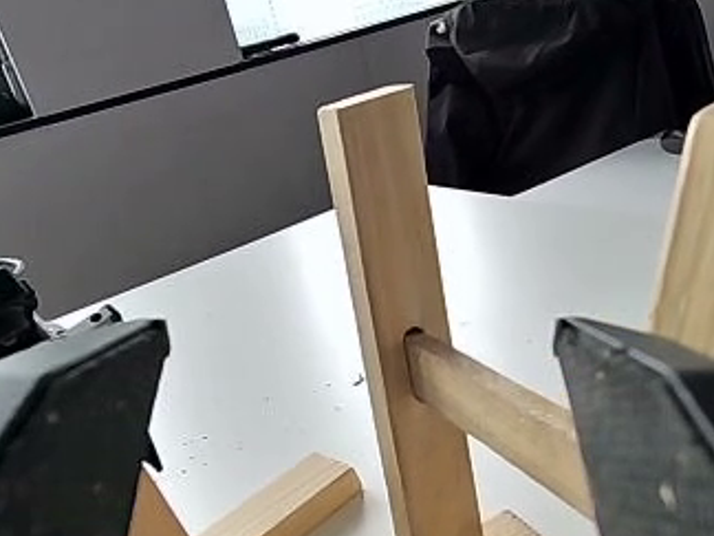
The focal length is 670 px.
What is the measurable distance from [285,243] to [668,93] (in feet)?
1.89

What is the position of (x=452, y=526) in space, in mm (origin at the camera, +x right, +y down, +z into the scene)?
(41, 111, 281)

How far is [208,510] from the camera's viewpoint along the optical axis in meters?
0.42

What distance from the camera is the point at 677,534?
6.9 centimetres

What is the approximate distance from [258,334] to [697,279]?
54.5 cm

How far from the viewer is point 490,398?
23.0cm

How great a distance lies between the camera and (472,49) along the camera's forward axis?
1085 millimetres

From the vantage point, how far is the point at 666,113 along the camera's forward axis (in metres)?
0.94

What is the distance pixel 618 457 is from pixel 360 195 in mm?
188

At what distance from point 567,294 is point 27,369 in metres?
0.53

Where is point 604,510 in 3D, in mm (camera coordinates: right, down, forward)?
(33, 33, 87)

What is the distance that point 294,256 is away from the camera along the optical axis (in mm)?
831

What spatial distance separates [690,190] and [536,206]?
677 millimetres

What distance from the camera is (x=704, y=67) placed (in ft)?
3.19

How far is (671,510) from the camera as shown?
7.0cm

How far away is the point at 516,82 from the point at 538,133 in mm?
99

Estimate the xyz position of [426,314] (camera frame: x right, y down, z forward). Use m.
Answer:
(0.029, 0.020, 0.278)

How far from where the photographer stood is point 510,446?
22.1 centimetres
